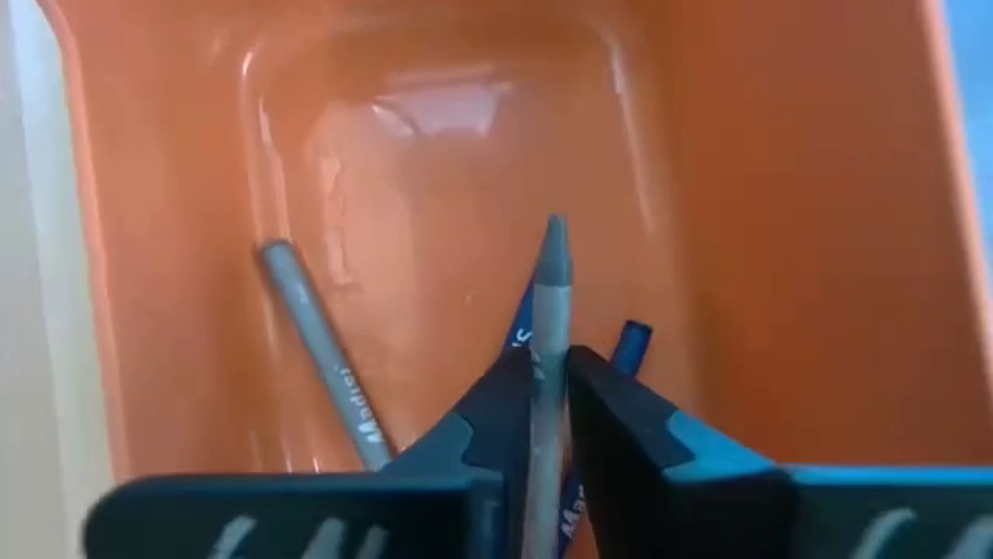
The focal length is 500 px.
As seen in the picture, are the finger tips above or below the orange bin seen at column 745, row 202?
Below.
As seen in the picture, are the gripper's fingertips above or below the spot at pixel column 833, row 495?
Above.
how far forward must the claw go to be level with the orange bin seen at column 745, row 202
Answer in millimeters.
16 mm.
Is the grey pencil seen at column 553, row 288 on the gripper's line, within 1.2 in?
Yes.
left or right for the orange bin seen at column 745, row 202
Right.
